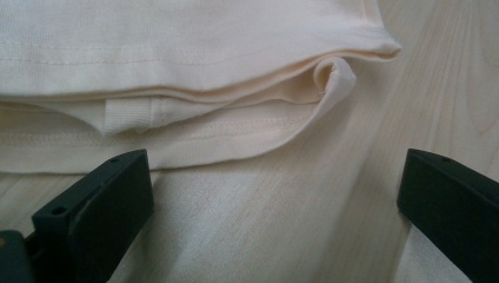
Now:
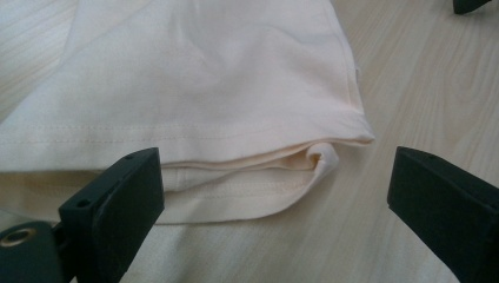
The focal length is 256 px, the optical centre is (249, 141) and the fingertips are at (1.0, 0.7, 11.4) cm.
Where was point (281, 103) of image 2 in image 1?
[280, 22]
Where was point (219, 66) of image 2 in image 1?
out of view
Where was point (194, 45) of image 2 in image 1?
out of view
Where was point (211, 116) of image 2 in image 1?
[192, 38]
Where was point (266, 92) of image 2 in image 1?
[261, 12]
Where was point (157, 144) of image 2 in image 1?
[122, 67]
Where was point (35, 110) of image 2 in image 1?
out of view
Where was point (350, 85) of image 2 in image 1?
out of view
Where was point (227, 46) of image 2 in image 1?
out of view
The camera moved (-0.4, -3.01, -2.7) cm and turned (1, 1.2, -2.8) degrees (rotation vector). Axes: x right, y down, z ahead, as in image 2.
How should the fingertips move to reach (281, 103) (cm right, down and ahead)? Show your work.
Match in image 1: (280, 22)
Lens distortion: small
Without the rotation = (280, 22) rotated by (-1, -1.2, 2.8) degrees = (280, 29)
Shift in y = 29 − 103 = -74 px
Pixels from centre = 29 − 141 = -112 px
Depth = (focal length × move down − pixels from centre × move ahead) / shift = (256 × (-3.01) − (-112) × (-2.7)) / (-74) = (-770.56 − 302.4) / (-74) = -1072.96 / (-74) = 14.5 cm
Right of the camera = (x − centre x) × depth / focal length = (281 − 249) × 14.5 / 256 = 1.8 cm
Down from the camera = (y − centre y) × depth / focal length = (103 − 141) × 14.5 / 256 = -2.2 cm
Offset = (right, down, depth) − fingertips = (1.8, -2.2, 14.5) − (1.0, 0.7, 11.4) = (0.8, -2.9, 3.1) cm
Would the fingertips close on that exact spot? no
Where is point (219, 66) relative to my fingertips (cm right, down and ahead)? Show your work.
Match in image 1: out of view, so can't triangulate
Estimated depth ≈ 14.4 cm
Right of the camera = (x − centre x) × depth / focal length = (219 − 249) × 14.4 / 256 = -1.7 cm
Down from the camera = (y − centre y) × depth / focal length = (66 − 141) × 14.4 / 256 = -4.2 cm
Offset = (right, down, depth) − fingertips = (-1.7, -4.2, 14.4) − (1.0, 0.7, 11.4) = (-2.7, -4.9, 3.0) cm
Would the fingertips close on that exact spot? no
